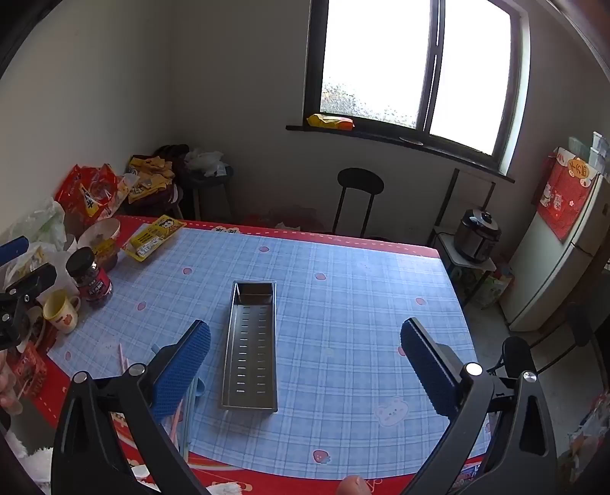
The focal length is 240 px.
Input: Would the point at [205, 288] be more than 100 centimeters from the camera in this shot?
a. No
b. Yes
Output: a
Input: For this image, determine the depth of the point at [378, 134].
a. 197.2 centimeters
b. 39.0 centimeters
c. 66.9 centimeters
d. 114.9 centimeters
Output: d
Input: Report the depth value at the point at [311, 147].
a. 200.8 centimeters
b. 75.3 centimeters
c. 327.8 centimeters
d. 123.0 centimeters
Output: d
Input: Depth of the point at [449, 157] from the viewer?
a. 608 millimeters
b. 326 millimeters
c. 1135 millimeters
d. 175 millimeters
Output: c
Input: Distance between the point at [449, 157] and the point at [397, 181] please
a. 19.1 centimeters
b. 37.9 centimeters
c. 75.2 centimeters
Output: b
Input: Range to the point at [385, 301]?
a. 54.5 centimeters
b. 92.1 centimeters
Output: a
